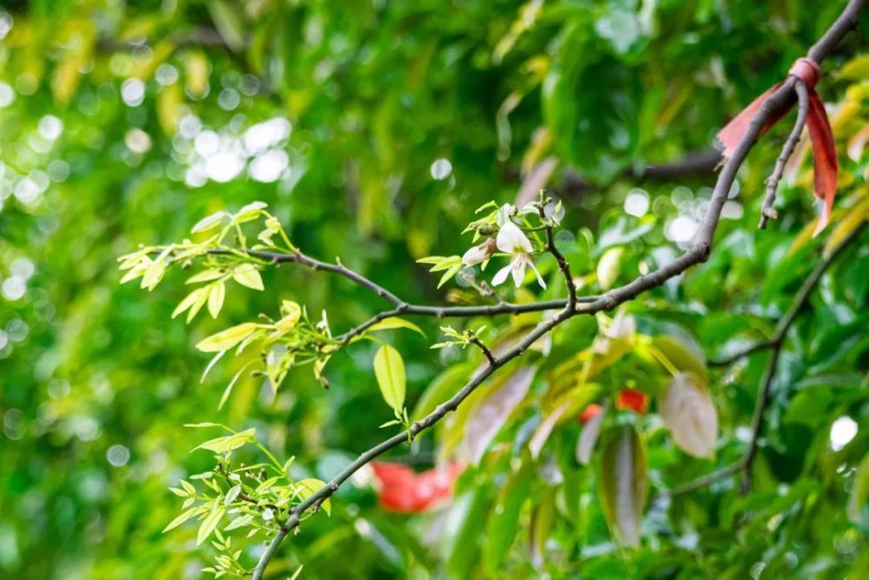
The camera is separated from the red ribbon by 3.9 feet.
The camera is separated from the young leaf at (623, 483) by 5.1 feet.
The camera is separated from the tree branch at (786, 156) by 3.7 feet.
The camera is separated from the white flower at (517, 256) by 3.3 feet.
